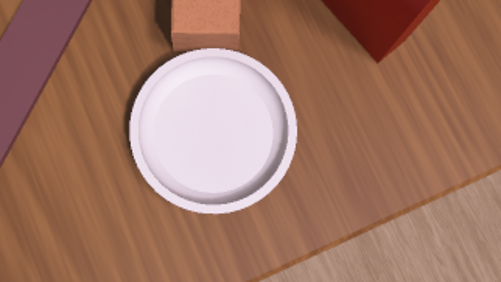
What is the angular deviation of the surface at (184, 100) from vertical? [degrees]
90°.
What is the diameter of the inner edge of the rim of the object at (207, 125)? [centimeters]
6 centimetres.
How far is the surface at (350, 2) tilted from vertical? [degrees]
0°.
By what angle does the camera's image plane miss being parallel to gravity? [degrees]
80°.
